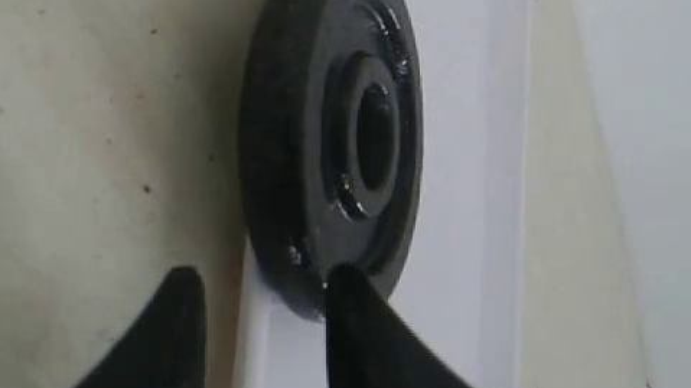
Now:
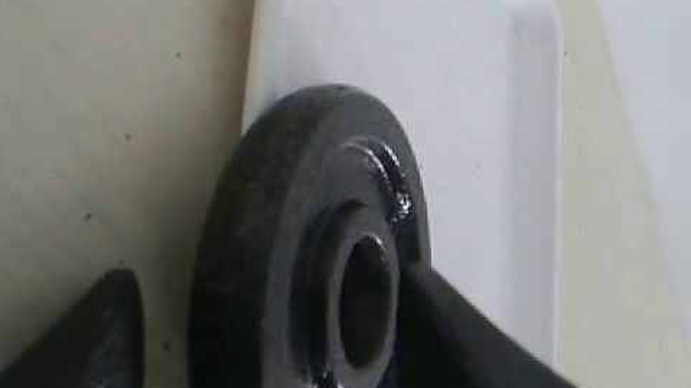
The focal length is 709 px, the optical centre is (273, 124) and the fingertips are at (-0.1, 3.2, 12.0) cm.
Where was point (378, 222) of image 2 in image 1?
[384, 74]
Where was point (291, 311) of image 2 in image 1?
[321, 137]
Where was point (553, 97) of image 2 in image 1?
[524, 24]
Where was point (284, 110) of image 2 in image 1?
out of view
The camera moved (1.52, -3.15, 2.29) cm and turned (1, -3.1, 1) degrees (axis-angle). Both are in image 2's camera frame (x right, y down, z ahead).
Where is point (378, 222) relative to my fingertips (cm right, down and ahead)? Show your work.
Same point in image 1: (384, 74)
Lens distortion: small
Without the rotation = (384, 74) rotated by (-1, 3.1, -1) degrees = (423, 84)
Parallax in y = 84 − 222 = -138 px
Pixels from centre = 84 − 124 = -40 px
Depth = (focal length × move down − pixels from centre × move ahead) ÷ parallax = (709 × (-3.15) − (-40) × 2.29) ÷ (-138) = (-2233.35 − (-91.6)) ÷ (-138) = -2141.75 ÷ (-138) = 15.5 cm
Right of the camera = (x − centre x) × depth ÷ focal length = (378 − 273) × 15.5 ÷ 709 = 2.3 cm
Down from the camera = (y − centre y) × depth ÷ focal length = (222 − 124) × 15.5 ÷ 709 = 2.1 cm
From the fingertips = (right, down, depth) − fingertips = (2.3, 2.1, 15.5) − (-0.1, 3.2, 12.0) = (2.4, -1.1, 3.5) cm
Between the fingers? no
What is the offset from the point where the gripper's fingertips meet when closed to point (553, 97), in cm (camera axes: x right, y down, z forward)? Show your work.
Same point in image 1: (524, 24)
Lens distortion: small
Without the rotation = (524, 24) rotated by (-1, 3.1, -1) degrees = (566, 30)
Parallax in y = 30 − 97 = -67 px
Pixels from centre = 30 − 124 = -94 px
Depth = (focal length × move down − pixels from centre × move ahead) ÷ parallax = (709 × (-3.15) − (-94) × 2.29) ÷ (-67) = (-2233.35 − (-215.26)) ÷ (-67) = -2018.09 ÷ (-67) = 30.1 cm
Right of the camera = (x − centre x) × depth ÷ focal length = (553 − 273) × 30.1 ÷ 709 = 11.9 cm
Down from the camera = (y − centre y) × depth ÷ focal length = (97 − 124) × 30.1 ÷ 709 = -1.1 cm
From the fingertips = (right, down, depth) − fingertips = (11.9, -1.1, 30.1) − (-0.1, 3.2, 12.0) = (12.0, -4.3, 18.1) cm
Between the fingers? no
